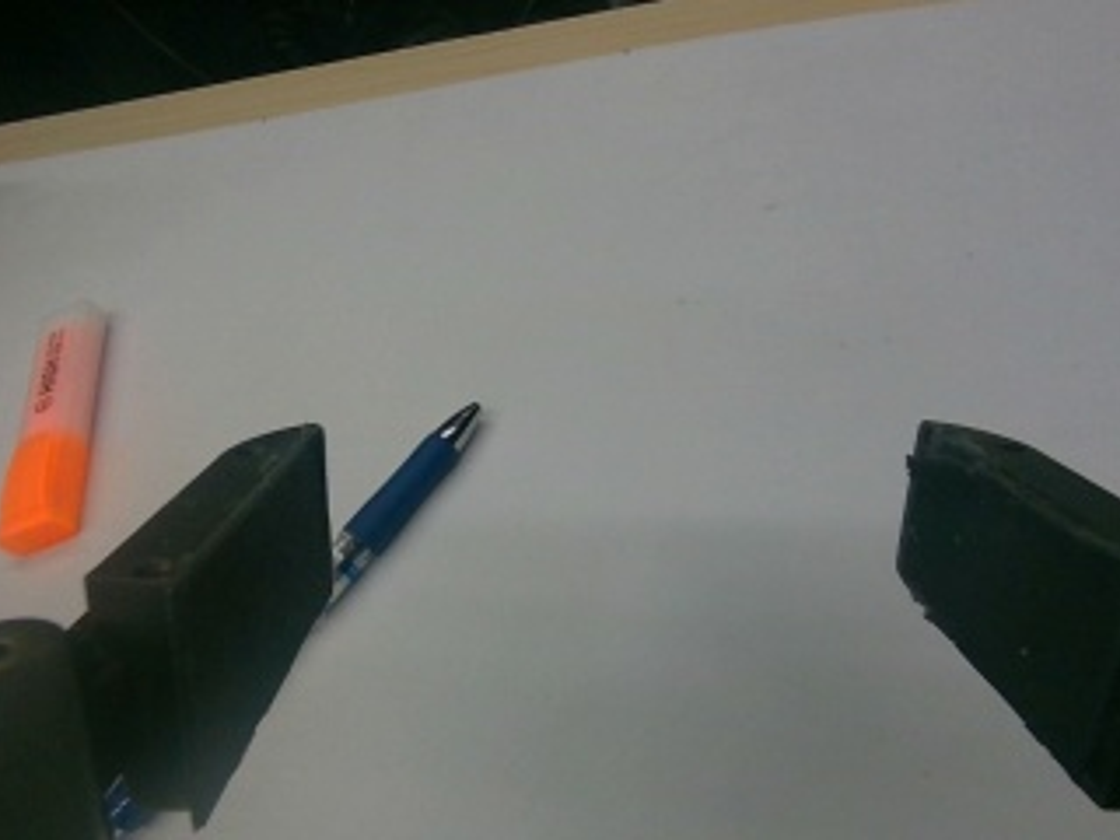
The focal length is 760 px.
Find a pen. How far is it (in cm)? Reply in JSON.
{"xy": [390, 509], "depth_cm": 21.3}
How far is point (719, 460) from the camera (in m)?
0.20
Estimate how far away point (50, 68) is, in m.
1.34
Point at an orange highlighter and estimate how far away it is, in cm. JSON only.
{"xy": [43, 491], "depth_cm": 25.1}
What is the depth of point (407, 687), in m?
0.19
